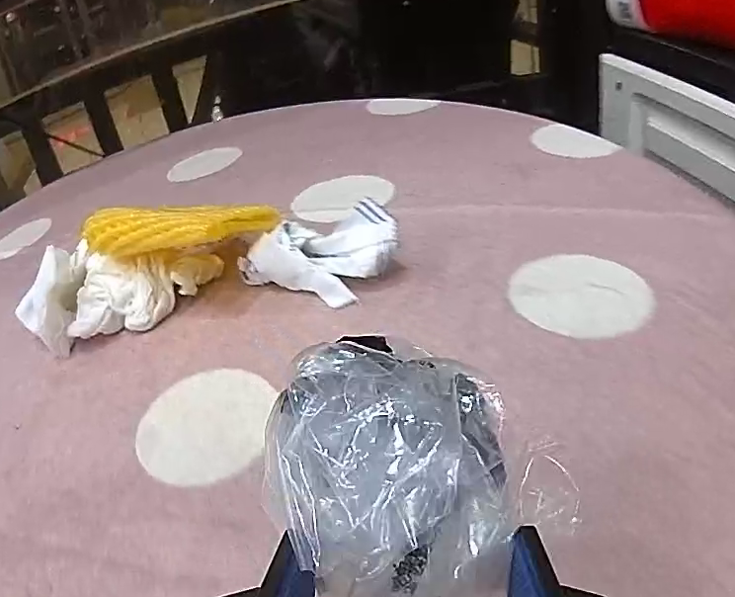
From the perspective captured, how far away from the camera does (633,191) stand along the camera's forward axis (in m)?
0.36

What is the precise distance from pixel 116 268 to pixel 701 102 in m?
0.51

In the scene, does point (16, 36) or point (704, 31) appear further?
point (16, 36)

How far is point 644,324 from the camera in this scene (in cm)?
25.4

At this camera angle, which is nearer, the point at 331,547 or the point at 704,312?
the point at 331,547

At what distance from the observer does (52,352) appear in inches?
12.41

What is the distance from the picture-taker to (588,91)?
3.820ft

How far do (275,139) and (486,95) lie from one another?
33.93 inches

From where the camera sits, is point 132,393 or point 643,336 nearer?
point 643,336

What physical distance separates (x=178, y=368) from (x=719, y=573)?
0.25 meters

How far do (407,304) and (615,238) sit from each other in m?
0.12

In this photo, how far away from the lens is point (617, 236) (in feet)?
1.03

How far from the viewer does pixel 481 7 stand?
1175 mm

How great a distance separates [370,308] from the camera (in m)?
0.30

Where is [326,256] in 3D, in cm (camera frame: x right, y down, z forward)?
(-2.1, -2.2, 31.0)

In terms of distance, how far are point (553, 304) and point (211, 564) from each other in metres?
0.19

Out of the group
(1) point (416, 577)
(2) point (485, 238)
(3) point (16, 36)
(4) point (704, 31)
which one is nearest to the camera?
(1) point (416, 577)

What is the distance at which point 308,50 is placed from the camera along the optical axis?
1.14 meters

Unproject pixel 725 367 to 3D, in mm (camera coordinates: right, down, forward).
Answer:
(151, 25, 224)

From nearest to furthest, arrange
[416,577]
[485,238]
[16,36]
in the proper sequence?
[416,577] → [485,238] → [16,36]

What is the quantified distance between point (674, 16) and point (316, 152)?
1.275ft

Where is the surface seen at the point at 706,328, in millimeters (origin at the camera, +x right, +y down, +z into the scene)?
(153, 9, 245)

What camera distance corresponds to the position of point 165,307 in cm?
32.2
